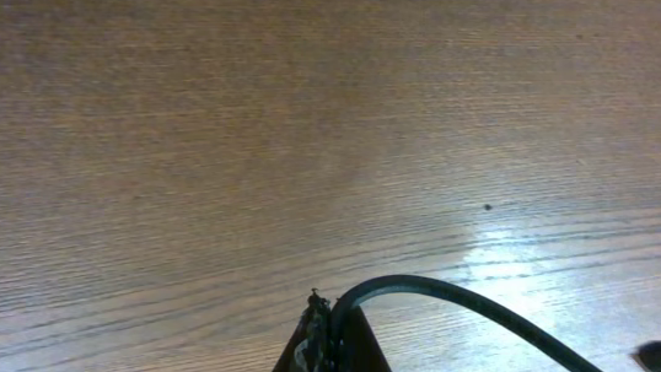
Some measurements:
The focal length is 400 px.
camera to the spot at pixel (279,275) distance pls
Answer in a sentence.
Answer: That's 8.2 in.
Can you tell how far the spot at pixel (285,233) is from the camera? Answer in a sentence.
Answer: It's roughly 8.1 in from the lens.
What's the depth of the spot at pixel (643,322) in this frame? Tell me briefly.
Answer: Somewhere near 10.8 in.
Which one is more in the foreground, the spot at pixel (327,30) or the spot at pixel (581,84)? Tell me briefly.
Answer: The spot at pixel (327,30), it seems.
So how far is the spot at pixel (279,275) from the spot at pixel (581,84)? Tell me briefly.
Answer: Around 8.1 in.
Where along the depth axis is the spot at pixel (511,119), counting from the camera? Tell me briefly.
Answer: 8.8 in.
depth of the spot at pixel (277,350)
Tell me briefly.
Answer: About 8.5 in from the camera.
